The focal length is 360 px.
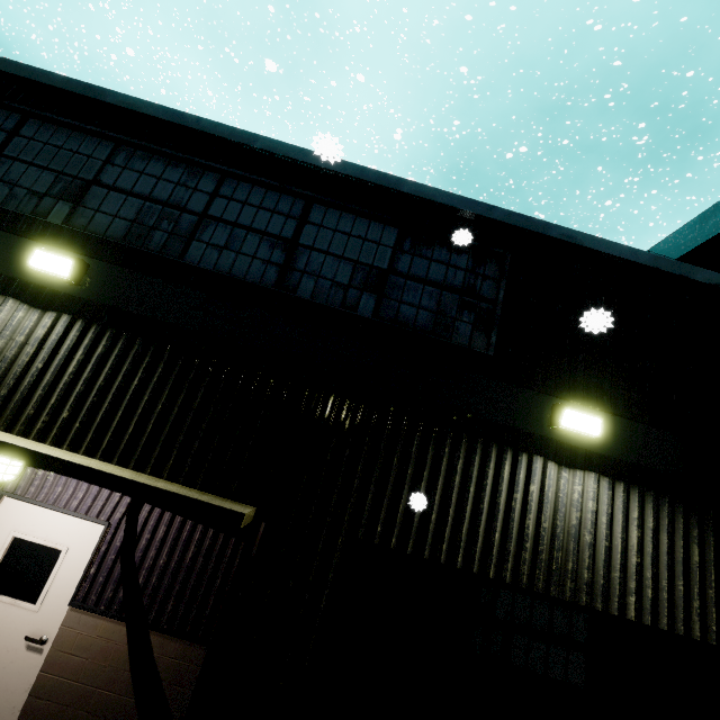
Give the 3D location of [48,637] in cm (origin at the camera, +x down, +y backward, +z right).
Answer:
(357, -464, -401)

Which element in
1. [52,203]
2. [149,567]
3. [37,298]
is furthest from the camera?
[149,567]

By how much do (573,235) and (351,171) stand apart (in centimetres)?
296

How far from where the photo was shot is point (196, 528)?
16.9 feet

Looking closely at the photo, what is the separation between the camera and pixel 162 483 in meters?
3.26

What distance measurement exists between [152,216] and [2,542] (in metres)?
4.86

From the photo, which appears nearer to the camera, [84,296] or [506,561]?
[506,561]

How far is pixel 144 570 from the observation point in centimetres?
493

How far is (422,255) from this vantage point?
4664 millimetres

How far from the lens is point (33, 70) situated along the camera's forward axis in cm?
461

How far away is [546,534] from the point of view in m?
3.64

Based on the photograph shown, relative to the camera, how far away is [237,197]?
4668 millimetres

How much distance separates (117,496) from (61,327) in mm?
2687

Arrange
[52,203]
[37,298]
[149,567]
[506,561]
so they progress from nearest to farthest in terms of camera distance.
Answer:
[506,561], [37,298], [52,203], [149,567]

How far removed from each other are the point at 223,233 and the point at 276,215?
2.31 feet

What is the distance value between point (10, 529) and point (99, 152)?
17.2ft

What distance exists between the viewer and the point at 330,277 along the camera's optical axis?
4.45 metres

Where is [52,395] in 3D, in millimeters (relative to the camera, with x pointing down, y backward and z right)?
(355, -3602, -3078)

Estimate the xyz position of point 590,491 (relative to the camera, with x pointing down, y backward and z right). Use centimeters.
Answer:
(139, -381, 244)

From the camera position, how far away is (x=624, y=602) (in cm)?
352

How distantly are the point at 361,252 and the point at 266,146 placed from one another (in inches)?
72.0

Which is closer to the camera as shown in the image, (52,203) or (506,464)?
(506,464)
